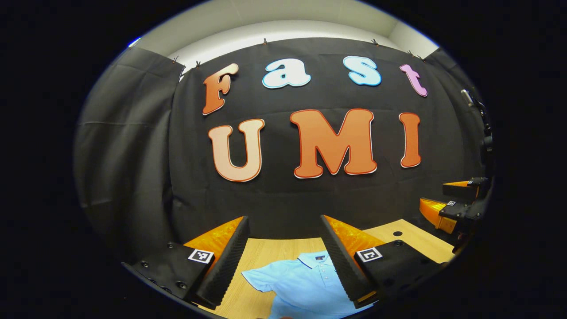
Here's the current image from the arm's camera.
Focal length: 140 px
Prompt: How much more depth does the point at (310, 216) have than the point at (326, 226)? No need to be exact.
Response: about 20 inches

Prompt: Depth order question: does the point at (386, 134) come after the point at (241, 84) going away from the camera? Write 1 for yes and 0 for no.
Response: 0

